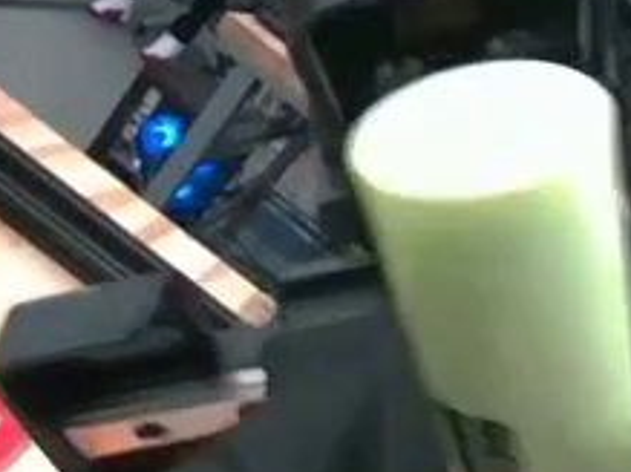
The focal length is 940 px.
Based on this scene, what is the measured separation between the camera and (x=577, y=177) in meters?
0.067

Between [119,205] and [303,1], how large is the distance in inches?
26.92

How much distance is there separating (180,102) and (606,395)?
2.578 meters

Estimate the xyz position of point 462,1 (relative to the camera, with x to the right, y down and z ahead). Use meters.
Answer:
(0.022, -0.034, 0.133)

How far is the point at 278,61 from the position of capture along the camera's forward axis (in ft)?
6.175

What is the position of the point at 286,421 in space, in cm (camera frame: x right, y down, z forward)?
(-0.2, 1.6, 8.0)

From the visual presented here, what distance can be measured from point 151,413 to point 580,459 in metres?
0.107

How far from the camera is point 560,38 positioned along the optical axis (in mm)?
142

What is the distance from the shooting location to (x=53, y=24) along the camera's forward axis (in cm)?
400.6

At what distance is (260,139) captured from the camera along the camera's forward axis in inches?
105.25

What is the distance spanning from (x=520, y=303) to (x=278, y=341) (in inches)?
3.31

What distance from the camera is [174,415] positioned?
0.573 ft

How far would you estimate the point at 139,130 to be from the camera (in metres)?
2.559

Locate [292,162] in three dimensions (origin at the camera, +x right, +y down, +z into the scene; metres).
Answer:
(-0.062, -0.237, 3.024)

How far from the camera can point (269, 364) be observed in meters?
0.151

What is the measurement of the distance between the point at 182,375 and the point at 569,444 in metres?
0.108

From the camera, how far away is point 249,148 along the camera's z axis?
2.679 m
